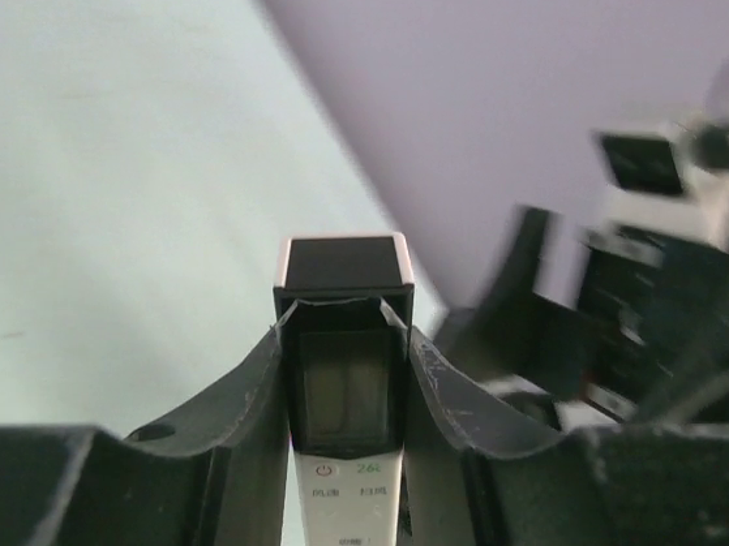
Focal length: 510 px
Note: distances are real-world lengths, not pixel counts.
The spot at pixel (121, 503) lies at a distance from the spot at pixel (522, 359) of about 292 mm.
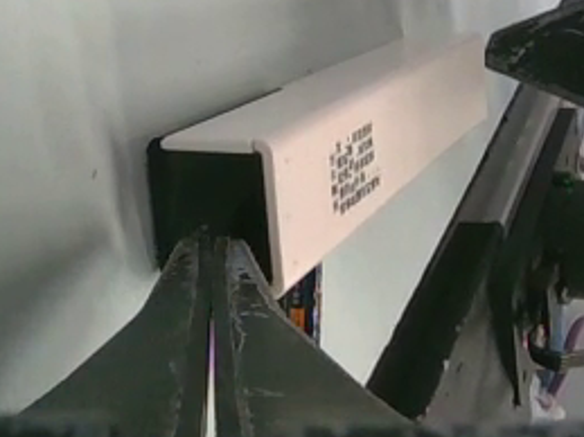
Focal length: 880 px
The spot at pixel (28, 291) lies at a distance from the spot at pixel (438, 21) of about 228 mm.
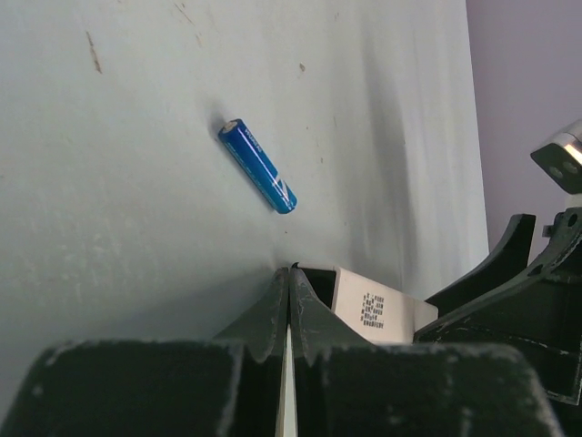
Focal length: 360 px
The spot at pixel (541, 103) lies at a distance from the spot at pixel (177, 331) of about 686 mm.
